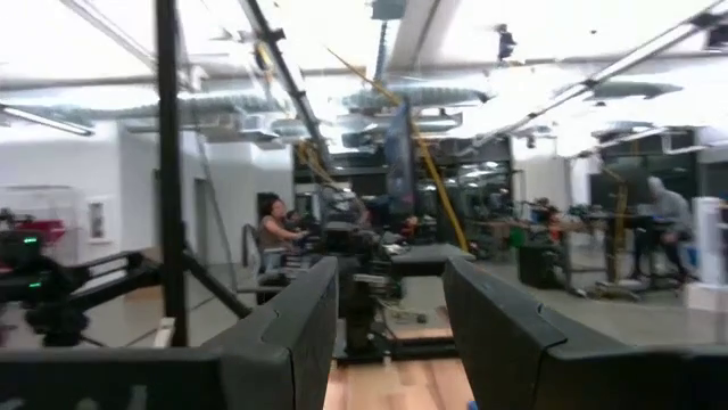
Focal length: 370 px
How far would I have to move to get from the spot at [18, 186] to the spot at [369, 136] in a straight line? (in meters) 4.018 m
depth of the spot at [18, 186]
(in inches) 153.0 in
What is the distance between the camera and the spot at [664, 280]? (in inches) 149.0 in
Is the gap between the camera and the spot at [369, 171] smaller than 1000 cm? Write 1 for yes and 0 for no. 1
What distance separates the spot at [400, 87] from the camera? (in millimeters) 4063 mm
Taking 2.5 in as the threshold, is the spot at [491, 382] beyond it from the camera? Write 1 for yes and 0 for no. 1
